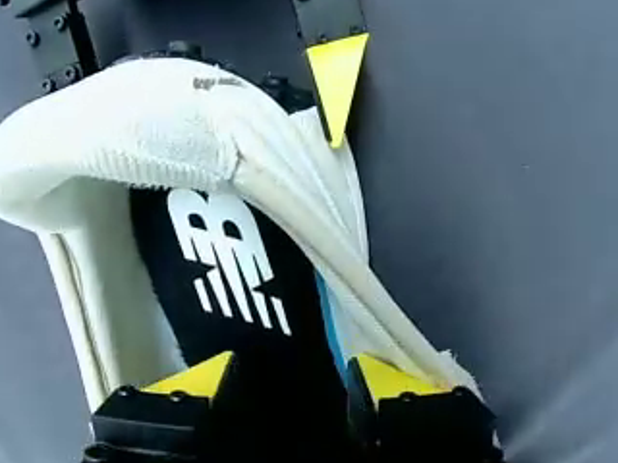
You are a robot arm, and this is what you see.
Query: Depth of the black insole at column 228, row 261 from the viewer?
Result: About 0.111 m
Query: Find the distance between point column 186, row 394 and the camera.
Result: About 0.089 m
Query: I need to know: is point column 360, row 35 nearer the camera than point column 518, row 128 is? Return a boolean.
Result: True
